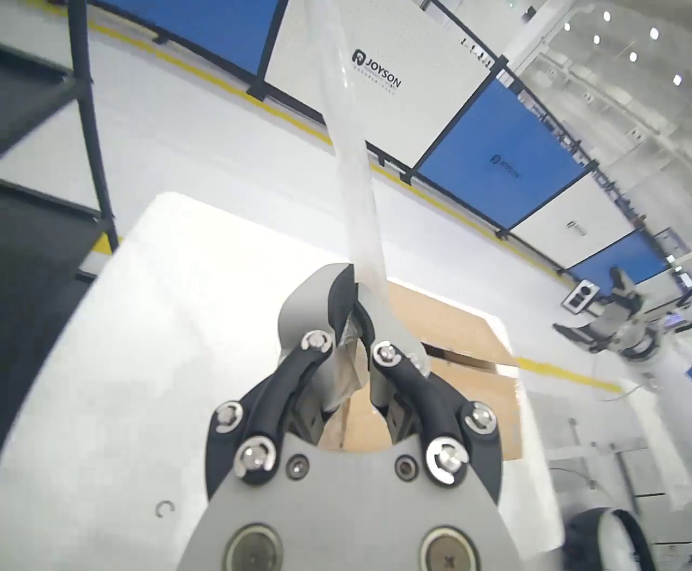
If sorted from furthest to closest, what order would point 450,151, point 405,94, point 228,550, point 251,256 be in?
point 450,151 → point 405,94 → point 251,256 → point 228,550

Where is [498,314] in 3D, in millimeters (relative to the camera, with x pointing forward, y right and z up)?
(2114, 1189, -244)

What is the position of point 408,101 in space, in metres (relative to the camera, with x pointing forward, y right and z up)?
(1.966, 0.426, 1.430)

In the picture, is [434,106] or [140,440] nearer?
[140,440]

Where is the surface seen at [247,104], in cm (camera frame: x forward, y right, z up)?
(184.1, -78.6, 133.5)

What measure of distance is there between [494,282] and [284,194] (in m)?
1.972

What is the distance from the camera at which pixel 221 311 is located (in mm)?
420

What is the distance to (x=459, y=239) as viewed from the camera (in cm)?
244.5

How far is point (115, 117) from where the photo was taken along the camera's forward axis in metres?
1.199

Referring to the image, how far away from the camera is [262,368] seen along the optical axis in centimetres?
40.9

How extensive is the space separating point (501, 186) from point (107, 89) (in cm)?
306.1

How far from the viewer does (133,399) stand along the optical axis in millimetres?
309

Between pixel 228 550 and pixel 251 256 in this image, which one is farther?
pixel 251 256

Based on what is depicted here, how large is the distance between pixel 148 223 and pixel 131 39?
90.18 inches

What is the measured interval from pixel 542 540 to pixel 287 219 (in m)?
1.542

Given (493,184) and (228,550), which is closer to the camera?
(228,550)

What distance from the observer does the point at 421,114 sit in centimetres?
203.4

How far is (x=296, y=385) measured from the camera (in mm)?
77

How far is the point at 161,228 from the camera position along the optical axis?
1.425 feet

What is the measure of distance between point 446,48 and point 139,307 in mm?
2318

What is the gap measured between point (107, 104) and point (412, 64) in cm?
187.9

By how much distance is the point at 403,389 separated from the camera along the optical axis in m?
0.078

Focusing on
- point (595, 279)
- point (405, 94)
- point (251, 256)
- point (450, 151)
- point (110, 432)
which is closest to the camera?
point (110, 432)
